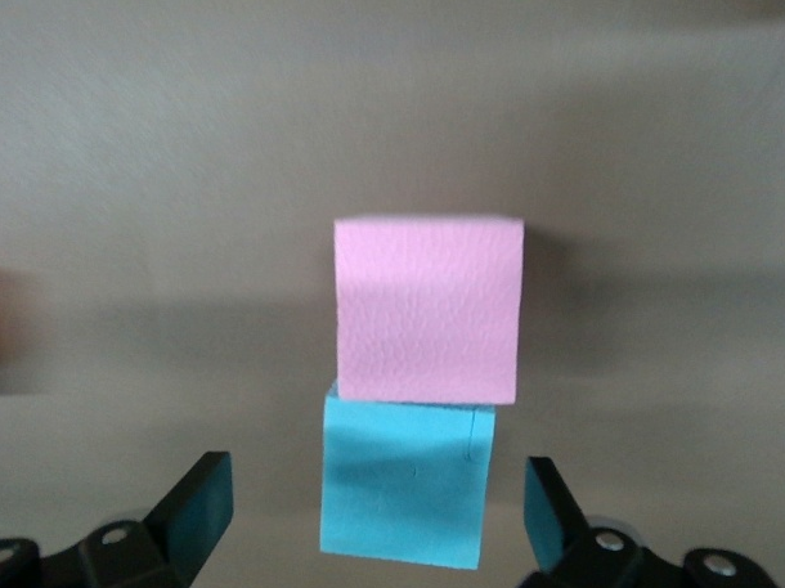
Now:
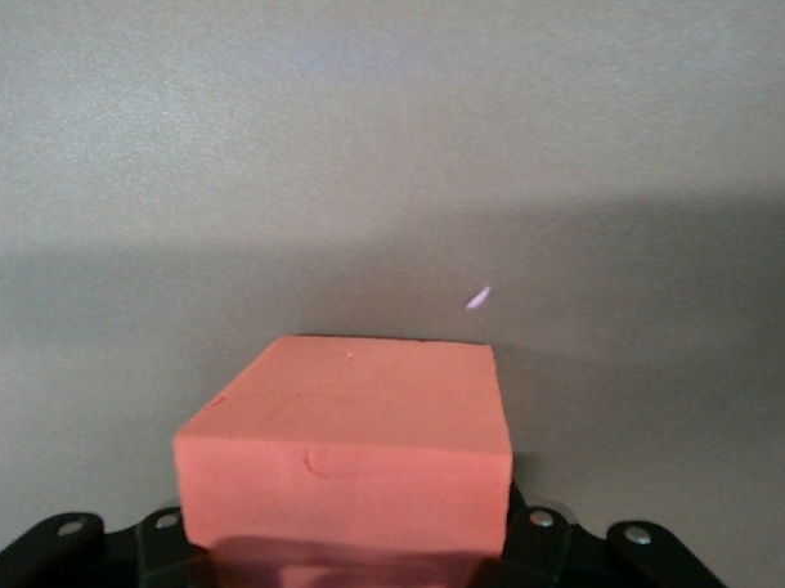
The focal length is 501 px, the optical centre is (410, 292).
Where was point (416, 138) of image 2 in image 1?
out of view
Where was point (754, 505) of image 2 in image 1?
[134, 337]
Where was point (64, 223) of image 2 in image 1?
out of view
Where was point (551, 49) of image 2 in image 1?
out of view
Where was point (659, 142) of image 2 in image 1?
[28, 99]
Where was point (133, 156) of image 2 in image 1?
out of view
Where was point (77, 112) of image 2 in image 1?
out of view
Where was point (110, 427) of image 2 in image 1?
out of view
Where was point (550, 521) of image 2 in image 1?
on the gripper
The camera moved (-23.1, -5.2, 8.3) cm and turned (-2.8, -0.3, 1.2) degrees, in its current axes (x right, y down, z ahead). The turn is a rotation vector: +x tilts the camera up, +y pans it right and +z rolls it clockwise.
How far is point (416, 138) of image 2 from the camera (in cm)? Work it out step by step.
Same point in image 1: out of view, so can't triangulate
Depth by eye ≈ 13.3 cm
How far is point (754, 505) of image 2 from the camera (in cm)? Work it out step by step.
Same point in image 1: (134, 337)
Lens distortion: small
With the camera's turn undone = (134, 337) rotated by (2.8, 0.3, -1.2) degrees = (139, 318)
Disparity in x = 139 - 754 = -615 px
Pixels from centre = 139 - 410 = -271 px
Depth = (focal length × move right - pixels from centre × move ahead) / disparity = (501 × (-23.1) - (-271) × 8.3) / (-615) = (-11573.1 - (-2249.3)) / (-615) = -9323.8 / (-615) = 15.2 cm
